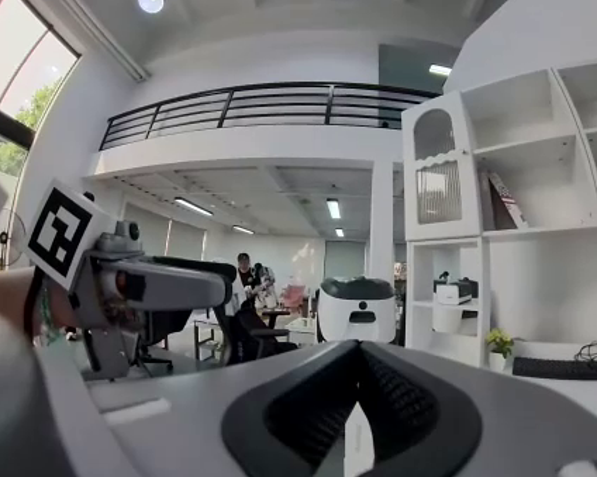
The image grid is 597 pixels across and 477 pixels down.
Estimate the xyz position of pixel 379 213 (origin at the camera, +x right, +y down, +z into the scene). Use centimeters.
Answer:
(84.2, -27.3, 211.2)

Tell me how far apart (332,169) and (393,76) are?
233.1cm

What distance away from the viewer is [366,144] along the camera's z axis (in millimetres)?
2221

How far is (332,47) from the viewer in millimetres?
2824

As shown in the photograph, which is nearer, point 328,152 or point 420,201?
point 420,201

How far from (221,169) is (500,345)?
377.6cm

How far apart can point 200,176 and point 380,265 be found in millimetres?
3387

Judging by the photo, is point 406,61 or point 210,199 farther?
point 210,199

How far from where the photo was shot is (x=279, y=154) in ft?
8.053

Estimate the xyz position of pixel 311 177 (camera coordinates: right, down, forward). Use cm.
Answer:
(19.1, -97.0, 336.5)

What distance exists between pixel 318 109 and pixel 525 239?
112.15 inches

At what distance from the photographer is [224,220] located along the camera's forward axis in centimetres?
592.1

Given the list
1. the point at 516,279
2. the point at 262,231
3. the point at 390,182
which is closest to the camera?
the point at 516,279

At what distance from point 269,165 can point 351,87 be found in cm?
158.5

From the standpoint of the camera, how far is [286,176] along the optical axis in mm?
3428

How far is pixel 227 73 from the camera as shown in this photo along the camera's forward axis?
317.3 cm

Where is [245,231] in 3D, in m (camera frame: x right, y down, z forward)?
(-1.529, -0.201, 6.318)

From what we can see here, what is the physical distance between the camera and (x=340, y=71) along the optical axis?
2747 millimetres

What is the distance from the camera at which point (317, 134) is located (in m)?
2.367

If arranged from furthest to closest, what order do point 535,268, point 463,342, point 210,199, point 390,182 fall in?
point 210,199 → point 390,182 → point 535,268 → point 463,342

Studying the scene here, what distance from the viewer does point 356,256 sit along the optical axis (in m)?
5.436

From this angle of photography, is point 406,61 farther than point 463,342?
Yes

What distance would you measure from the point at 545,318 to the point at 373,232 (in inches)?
65.85
